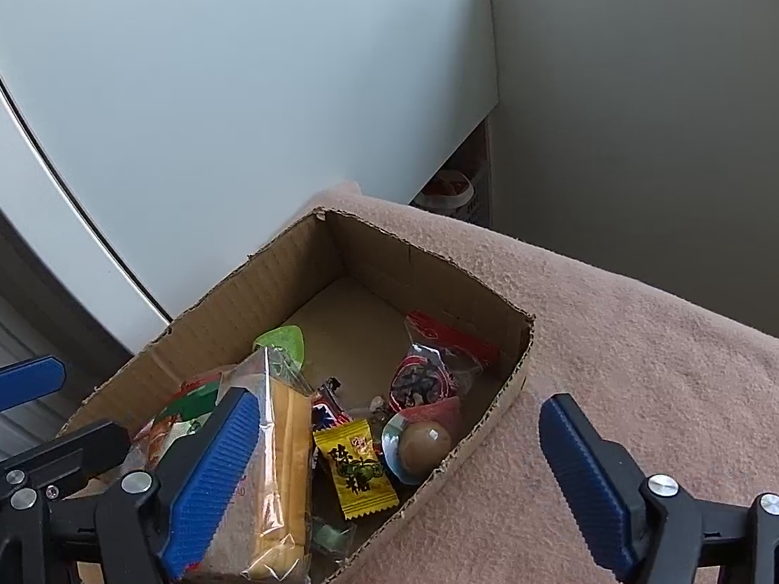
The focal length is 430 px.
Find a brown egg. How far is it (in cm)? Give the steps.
Pixel: (422, 447)
Endpoints: (403, 467), (440, 425)
Apparent span = sqrt((440 - 403)^2 + (467 - 425)^2) = 56 px
Real span ≈ 2.6 cm
Distance = focal length * real span / apparent span = 430 * 2.6 / 56 = 20.0 cm
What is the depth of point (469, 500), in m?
0.199
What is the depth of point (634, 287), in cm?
26.2
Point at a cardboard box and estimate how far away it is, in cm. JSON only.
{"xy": [337, 277], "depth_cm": 30.7}
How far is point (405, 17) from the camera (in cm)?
41.2
